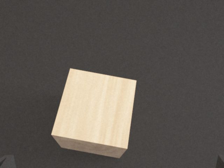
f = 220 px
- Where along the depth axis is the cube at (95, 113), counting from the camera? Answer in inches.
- 5.0 in.
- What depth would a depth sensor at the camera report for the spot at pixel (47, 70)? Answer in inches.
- 7.2 in.
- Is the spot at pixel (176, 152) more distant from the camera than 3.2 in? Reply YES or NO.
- YES.
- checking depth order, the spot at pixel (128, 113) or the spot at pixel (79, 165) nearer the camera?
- The spot at pixel (128, 113).
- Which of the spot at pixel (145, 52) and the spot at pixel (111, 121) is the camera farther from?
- The spot at pixel (145, 52).
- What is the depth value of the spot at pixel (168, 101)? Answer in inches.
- 7.0 in.
